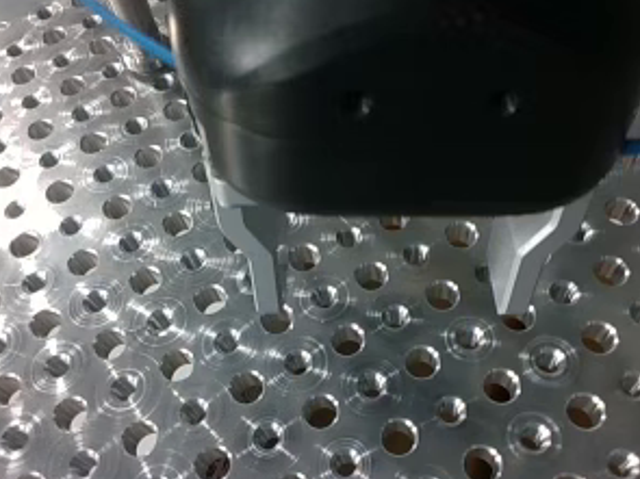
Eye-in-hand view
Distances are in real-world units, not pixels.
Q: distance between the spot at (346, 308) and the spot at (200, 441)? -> 5.0 cm
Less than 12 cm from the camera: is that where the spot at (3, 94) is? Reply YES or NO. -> NO
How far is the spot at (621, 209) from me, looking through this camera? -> 18.5 cm
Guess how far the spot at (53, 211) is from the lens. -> 20.4 cm
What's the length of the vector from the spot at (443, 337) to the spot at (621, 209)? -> 6.5 cm
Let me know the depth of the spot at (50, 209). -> 20.5 cm
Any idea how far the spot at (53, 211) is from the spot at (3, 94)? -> 5.8 cm
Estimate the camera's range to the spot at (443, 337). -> 16.9 cm
